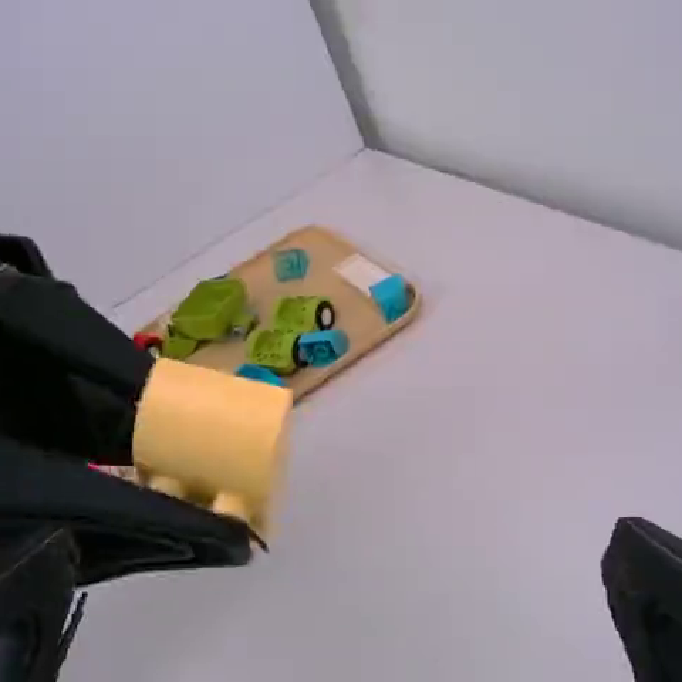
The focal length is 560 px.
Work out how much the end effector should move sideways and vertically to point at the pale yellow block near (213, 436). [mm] It needs 28 millimeters left and 3 millimeters up.
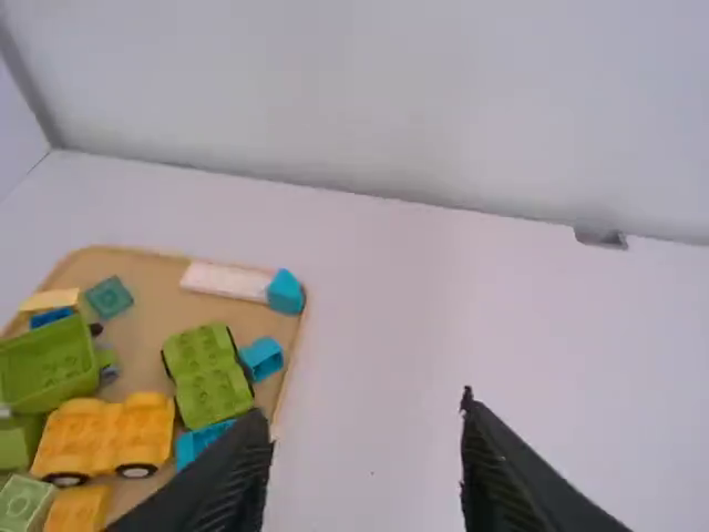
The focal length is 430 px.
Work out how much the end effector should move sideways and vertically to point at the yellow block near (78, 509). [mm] It needs 200 millimeters left and 208 millimeters down.
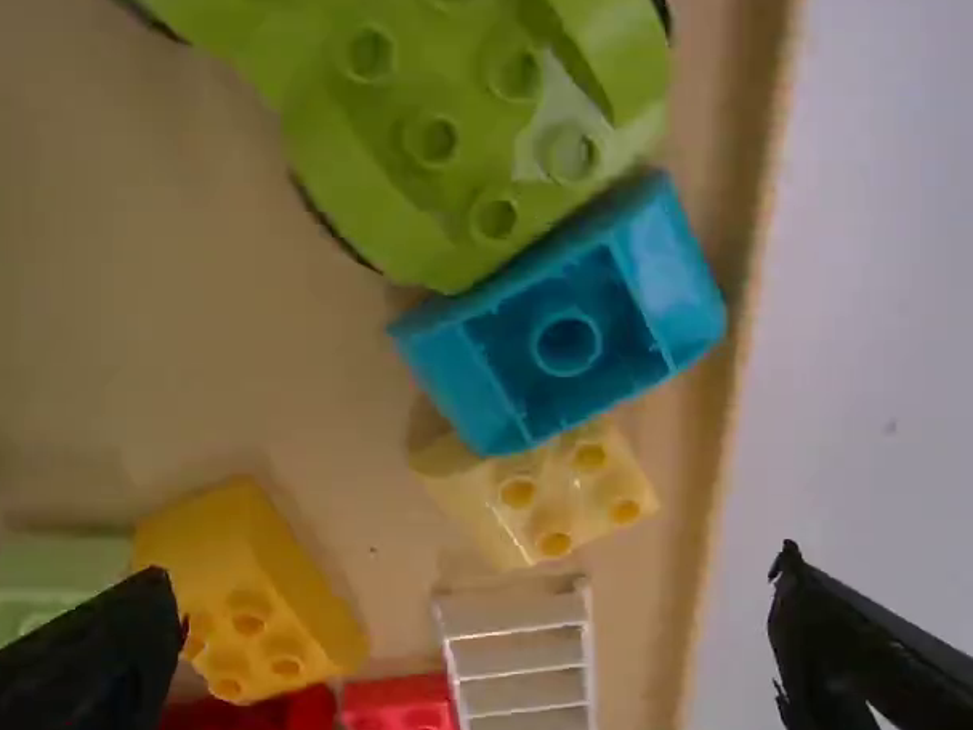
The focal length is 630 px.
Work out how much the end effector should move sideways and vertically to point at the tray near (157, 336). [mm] It needs 69 millimeters left and 20 millimeters up.
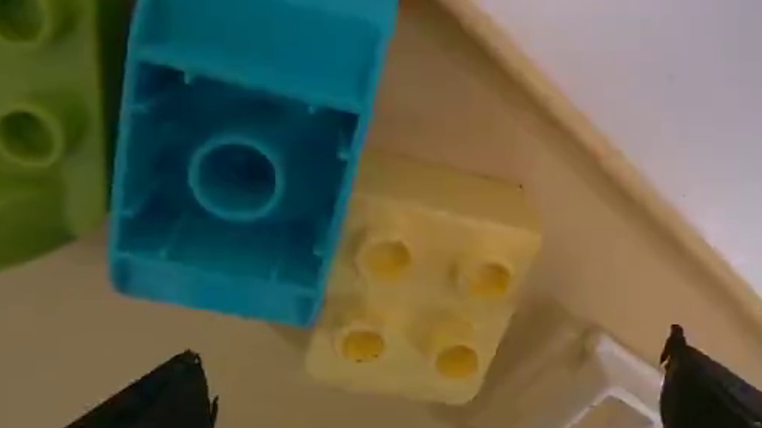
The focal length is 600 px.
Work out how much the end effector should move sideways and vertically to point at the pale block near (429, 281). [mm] It needs 1 millimeter left and 14 millimeters up.
